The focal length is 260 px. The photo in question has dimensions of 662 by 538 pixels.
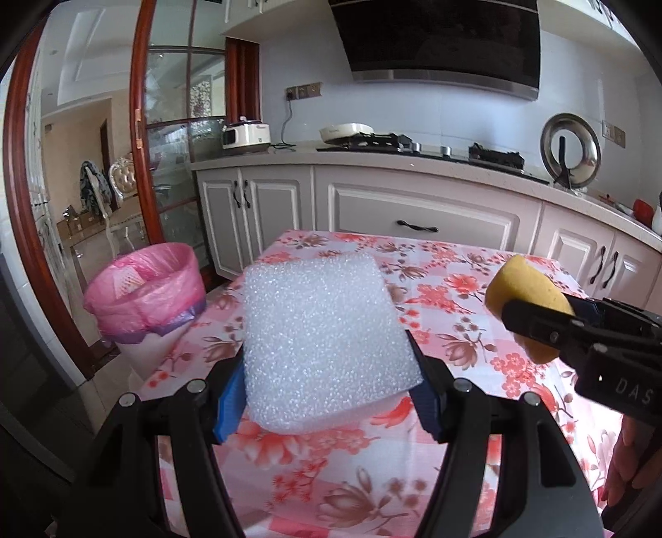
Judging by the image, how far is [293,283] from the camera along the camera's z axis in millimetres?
103

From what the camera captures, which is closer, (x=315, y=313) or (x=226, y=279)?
(x=315, y=313)

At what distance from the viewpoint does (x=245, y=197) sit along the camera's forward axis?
1032mm

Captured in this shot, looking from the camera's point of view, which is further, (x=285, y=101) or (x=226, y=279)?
(x=226, y=279)

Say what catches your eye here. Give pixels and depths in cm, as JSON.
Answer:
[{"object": "flowered worktop", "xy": [455, 289], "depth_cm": 42.3}, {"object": "pink-lined trash bin", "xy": [145, 289], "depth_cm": 29.7}, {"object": "white foam block", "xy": [323, 335], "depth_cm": 8.8}]

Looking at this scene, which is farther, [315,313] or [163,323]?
[163,323]

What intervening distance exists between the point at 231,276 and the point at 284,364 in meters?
1.431

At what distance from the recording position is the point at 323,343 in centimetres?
8.6

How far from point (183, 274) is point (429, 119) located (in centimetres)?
121.5

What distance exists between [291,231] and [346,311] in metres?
0.606

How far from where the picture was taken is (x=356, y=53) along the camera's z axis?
85.4 centimetres

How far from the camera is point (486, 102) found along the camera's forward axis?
32.10 inches

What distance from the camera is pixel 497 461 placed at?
15.8 cm

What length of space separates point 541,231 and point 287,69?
5.171 feet

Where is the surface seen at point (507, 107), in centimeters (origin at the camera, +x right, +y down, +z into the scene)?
(81.1, -75.5, 77.4)

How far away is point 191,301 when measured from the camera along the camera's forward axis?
379 millimetres

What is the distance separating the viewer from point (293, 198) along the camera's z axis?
3.031ft

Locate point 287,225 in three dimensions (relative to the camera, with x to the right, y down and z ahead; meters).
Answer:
(-0.173, -0.187, 1.002)
